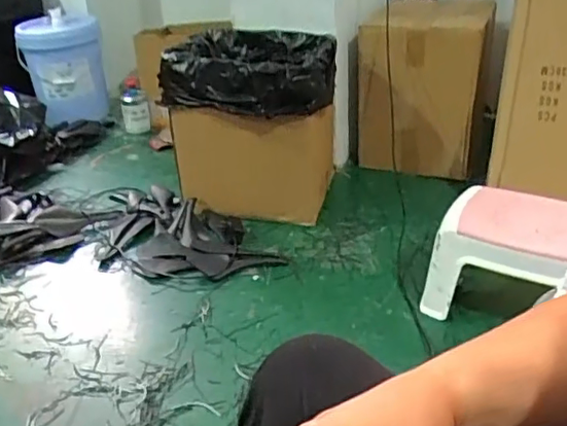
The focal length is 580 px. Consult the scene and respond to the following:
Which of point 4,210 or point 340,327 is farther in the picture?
point 4,210

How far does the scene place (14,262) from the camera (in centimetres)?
133.0

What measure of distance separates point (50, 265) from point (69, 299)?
157 millimetres

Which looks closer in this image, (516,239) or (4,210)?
(516,239)

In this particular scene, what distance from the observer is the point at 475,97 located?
164.3 centimetres

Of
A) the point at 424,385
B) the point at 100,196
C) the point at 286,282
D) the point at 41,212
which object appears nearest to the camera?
the point at 424,385

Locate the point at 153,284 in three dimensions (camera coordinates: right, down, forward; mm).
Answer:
(-285, 157, 1261)

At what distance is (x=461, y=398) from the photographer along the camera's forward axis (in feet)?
1.05

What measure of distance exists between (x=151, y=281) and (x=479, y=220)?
68.8 centimetres

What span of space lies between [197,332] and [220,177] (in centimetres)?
43.4

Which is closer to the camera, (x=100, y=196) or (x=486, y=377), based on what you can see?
(x=486, y=377)

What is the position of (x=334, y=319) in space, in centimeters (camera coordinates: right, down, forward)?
(10.1, 21.2, 116.9)

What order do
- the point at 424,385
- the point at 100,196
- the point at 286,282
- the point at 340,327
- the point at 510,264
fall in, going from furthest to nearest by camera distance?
1. the point at 100,196
2. the point at 286,282
3. the point at 340,327
4. the point at 510,264
5. the point at 424,385

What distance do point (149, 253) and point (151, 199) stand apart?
0.868ft

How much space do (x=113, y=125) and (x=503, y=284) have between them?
1371mm

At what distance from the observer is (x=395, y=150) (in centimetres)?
157.4

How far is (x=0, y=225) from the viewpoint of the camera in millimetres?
1355

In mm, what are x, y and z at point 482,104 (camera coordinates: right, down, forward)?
(558, -307, 1666)

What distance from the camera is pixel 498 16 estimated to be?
65.85 inches

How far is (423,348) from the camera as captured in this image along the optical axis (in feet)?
3.60

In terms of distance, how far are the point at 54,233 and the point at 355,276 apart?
0.74 m

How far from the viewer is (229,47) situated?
1457 mm

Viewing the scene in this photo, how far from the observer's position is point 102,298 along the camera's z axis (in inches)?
48.67
